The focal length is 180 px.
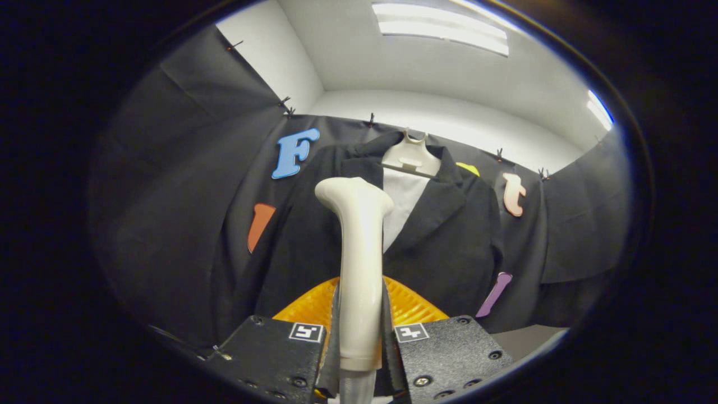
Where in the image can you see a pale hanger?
(412, 160)

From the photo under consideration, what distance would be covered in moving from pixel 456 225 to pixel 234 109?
463mm

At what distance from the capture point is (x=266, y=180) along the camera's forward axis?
1.174ft

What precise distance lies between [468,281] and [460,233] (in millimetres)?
37

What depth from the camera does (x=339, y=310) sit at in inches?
3.37

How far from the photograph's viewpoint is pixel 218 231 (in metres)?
0.28

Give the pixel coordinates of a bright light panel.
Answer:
(442, 28)

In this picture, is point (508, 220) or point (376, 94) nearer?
point (508, 220)

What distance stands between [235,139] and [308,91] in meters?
0.70

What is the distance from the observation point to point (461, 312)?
8.5 centimetres

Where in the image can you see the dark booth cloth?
[185,186]

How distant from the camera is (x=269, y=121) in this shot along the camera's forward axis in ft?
1.23

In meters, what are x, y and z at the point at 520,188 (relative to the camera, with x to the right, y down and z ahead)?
(0.362, -0.056, 0.307)

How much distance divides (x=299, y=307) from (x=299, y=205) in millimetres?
74

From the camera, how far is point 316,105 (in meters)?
0.85

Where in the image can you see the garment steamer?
[359,264]

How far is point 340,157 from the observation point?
0.444 ft

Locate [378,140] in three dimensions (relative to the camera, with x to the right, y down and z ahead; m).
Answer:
(0.013, -0.070, 0.152)

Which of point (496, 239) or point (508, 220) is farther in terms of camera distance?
point (508, 220)

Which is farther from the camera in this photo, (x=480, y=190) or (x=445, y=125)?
(x=445, y=125)

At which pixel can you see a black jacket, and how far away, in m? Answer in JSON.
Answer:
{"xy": [449, 235], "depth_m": 0.107}

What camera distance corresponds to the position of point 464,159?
0.35 metres
